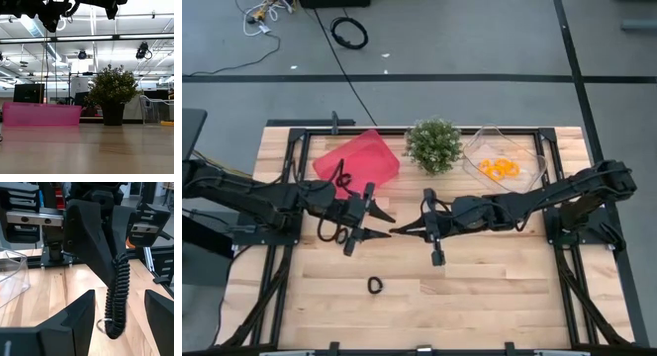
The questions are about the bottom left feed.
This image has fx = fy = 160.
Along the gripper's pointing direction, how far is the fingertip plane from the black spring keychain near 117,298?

0.005 m

